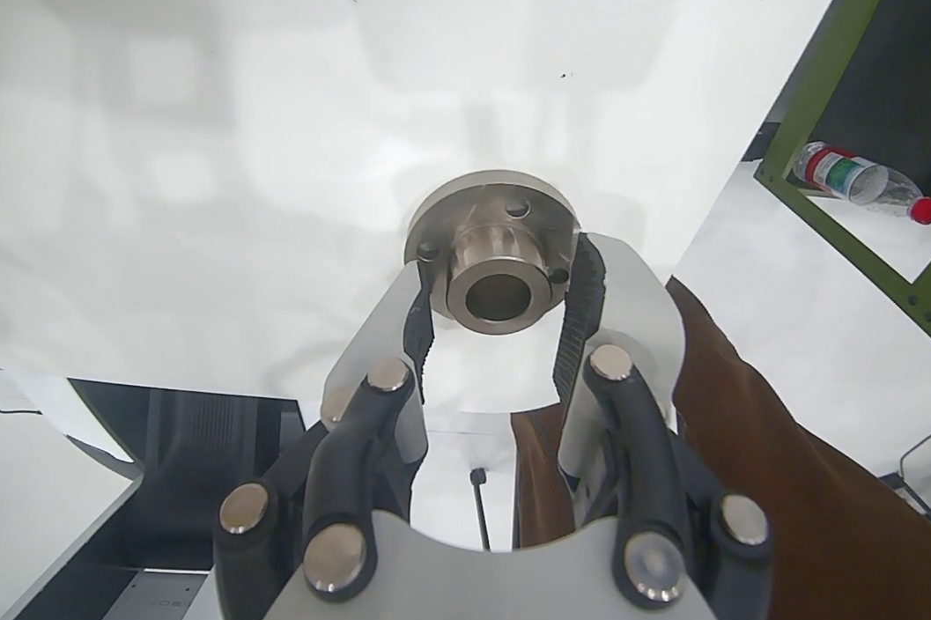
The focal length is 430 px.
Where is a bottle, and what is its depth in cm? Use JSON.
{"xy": [847, 176], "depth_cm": 59.6}
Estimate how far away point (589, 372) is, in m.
0.085
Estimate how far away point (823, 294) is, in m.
1.089
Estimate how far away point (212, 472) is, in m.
0.607
